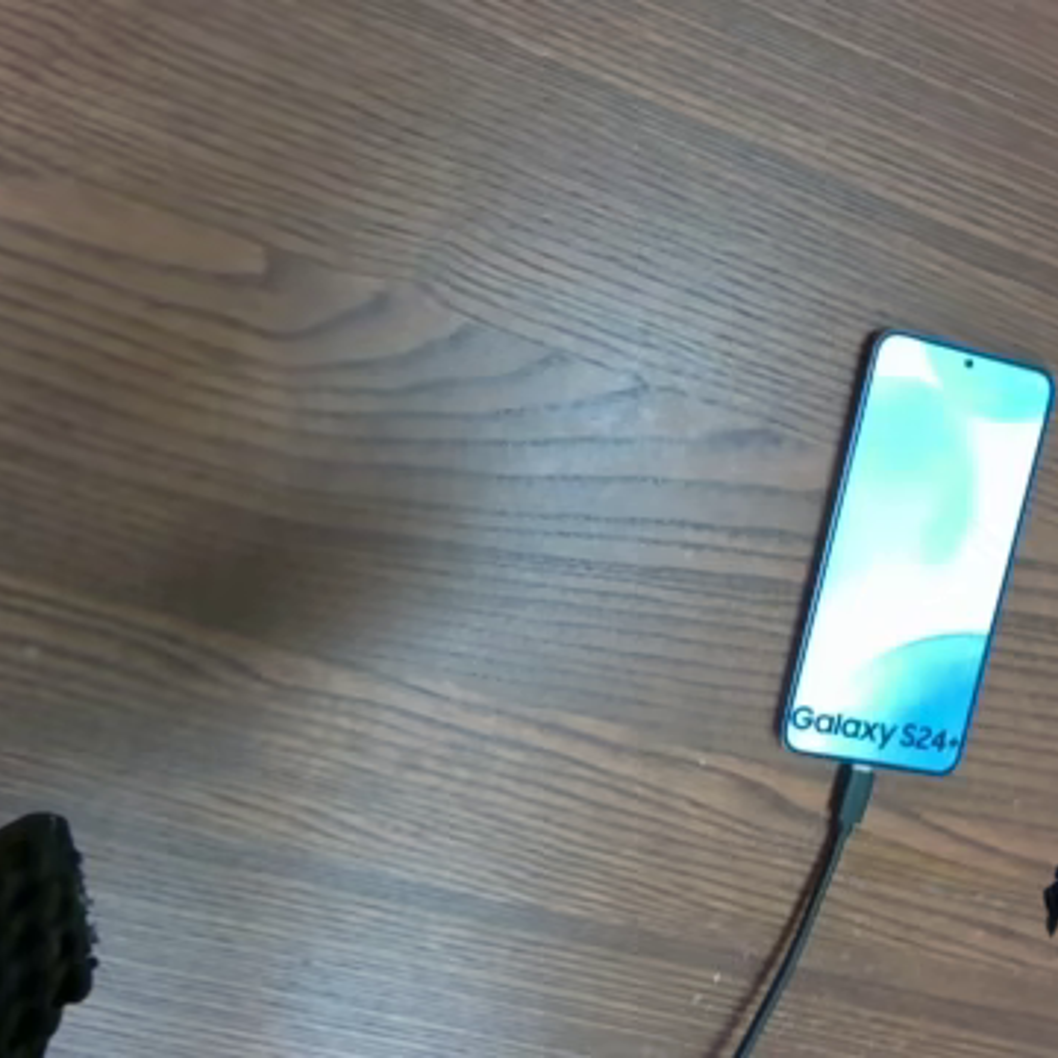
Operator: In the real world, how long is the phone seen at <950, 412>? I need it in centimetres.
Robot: close to 15.4 cm
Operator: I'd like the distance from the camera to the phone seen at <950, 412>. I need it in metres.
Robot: Around 0.340 m.
